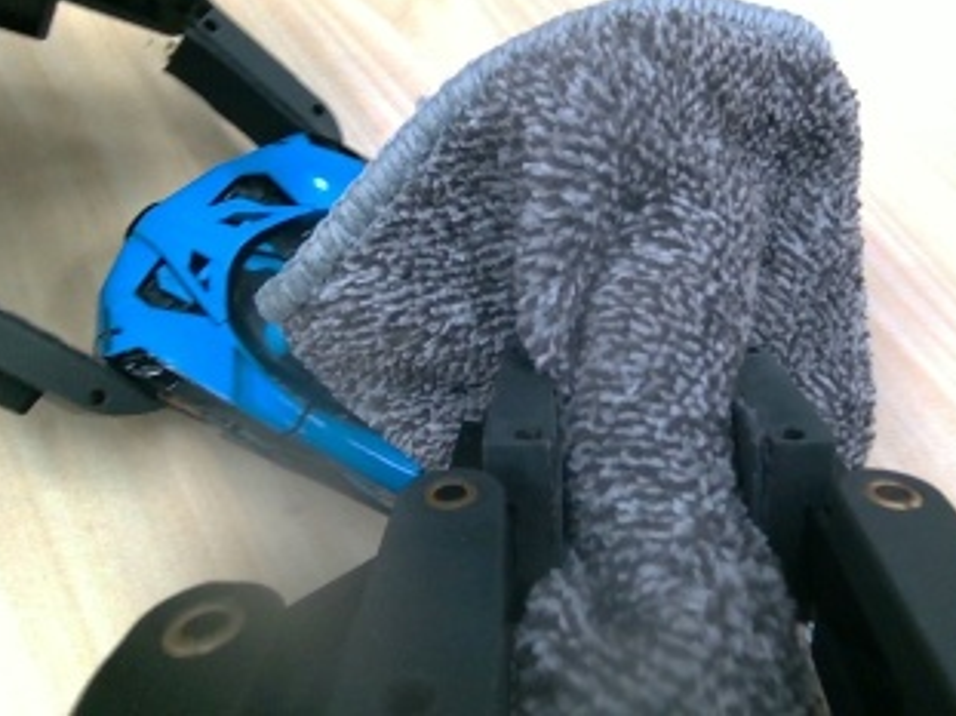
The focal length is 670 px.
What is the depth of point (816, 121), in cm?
9.5
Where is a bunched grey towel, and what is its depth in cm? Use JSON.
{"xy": [643, 256], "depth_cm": 8.9}
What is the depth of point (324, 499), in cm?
14.1
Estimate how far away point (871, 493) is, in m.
0.070
